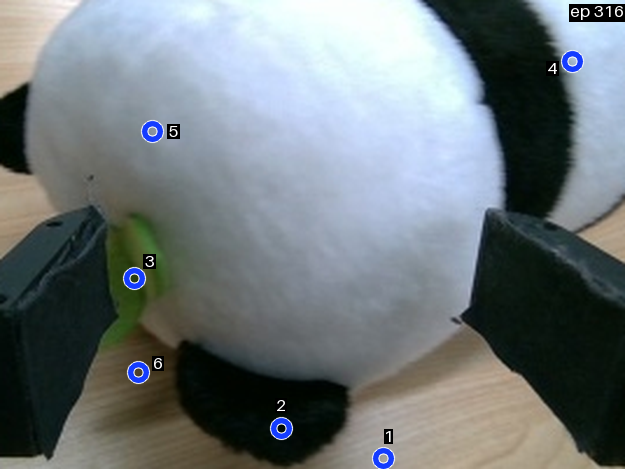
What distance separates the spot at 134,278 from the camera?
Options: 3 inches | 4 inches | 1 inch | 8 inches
4 inches
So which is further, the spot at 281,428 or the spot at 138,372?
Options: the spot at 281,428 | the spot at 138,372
the spot at 138,372
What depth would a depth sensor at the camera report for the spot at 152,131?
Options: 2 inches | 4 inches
4 inches
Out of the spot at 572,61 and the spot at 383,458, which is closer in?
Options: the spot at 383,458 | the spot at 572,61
the spot at 572,61
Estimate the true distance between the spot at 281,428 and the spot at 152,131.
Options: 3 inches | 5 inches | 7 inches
3 inches
